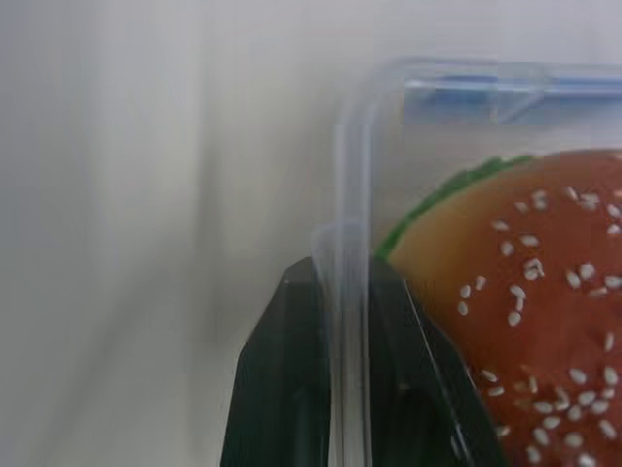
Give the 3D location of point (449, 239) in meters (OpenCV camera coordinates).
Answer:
(0.031, 0.001, 0.085)

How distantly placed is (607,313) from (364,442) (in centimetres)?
5.3

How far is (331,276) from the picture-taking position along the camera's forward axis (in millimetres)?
88

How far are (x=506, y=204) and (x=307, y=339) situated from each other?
0.174ft

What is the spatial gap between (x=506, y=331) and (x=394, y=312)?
0.023 meters

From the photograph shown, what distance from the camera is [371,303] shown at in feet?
0.252

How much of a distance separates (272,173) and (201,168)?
0.020 m

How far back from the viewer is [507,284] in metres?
0.076

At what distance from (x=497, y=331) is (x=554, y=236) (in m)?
0.024

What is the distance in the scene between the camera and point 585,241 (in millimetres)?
77

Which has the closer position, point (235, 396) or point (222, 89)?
point (235, 396)

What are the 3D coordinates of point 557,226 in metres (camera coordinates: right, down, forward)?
(0.051, -0.002, 0.079)

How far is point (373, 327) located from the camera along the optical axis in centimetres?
7.3

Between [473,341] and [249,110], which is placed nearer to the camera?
[473,341]

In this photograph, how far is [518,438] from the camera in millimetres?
71

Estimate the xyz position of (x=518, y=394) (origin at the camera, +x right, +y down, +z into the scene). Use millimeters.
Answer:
(39, 30, 72)

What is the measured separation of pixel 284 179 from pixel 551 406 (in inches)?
3.18

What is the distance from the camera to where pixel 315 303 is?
0.239 ft

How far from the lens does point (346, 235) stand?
0.096m

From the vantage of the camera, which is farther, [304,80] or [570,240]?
[304,80]

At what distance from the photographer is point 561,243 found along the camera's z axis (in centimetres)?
7.8
